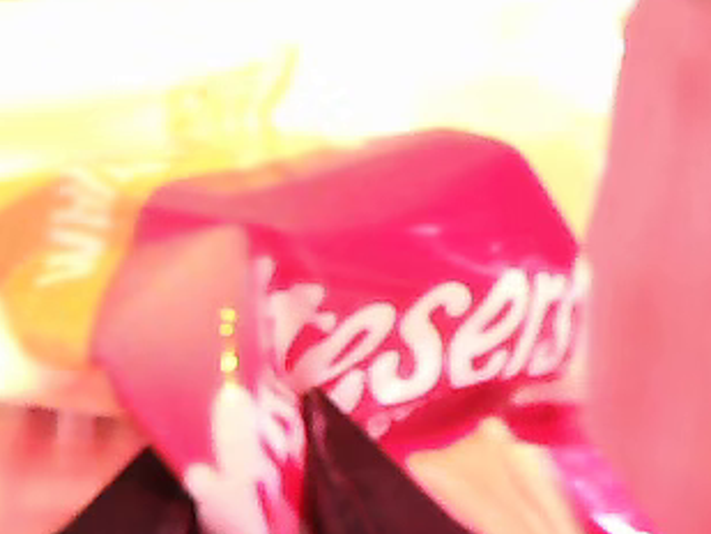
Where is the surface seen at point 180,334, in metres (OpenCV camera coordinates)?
(-0.017, 0.007, 0.098)

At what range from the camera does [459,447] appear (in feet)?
0.434

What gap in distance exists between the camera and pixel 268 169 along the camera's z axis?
0.120 meters

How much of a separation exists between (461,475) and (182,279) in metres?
0.047

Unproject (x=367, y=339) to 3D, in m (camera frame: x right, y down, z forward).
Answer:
(0.001, 0.008, 0.120)

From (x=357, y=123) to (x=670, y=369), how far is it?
13.61 inches

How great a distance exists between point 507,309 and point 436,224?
1.5 centimetres

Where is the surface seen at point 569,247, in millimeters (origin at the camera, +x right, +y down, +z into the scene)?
(26, -3, 133)

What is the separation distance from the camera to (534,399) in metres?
0.137

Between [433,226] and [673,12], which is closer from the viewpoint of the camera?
[433,226]

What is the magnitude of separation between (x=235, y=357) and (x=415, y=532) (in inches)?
0.88

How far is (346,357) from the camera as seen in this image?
0.119 meters

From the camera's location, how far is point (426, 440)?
0.129 meters

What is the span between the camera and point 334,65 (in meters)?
0.121

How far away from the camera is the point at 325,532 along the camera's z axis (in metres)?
0.106

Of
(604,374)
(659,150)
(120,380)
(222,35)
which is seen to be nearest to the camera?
(120,380)

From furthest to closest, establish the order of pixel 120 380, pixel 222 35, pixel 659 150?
pixel 659 150 → pixel 222 35 → pixel 120 380

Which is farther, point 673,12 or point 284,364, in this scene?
point 673,12

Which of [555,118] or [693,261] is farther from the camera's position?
[693,261]

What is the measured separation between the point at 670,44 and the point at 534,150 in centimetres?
51.6

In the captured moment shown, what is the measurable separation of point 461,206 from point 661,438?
31.7cm

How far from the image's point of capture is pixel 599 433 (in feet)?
1.348

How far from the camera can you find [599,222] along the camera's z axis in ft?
1.620
